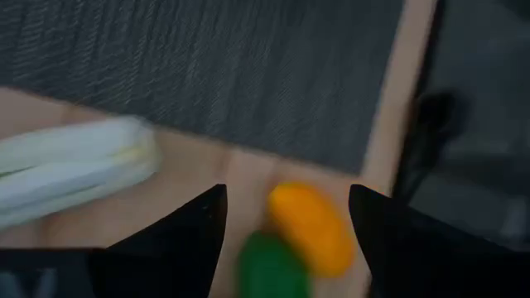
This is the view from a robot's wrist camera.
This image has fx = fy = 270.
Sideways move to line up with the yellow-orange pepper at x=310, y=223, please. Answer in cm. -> right by 2.9cm
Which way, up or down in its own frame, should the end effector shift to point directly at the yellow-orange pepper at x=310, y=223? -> down
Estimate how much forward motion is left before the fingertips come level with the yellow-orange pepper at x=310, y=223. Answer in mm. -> 112mm
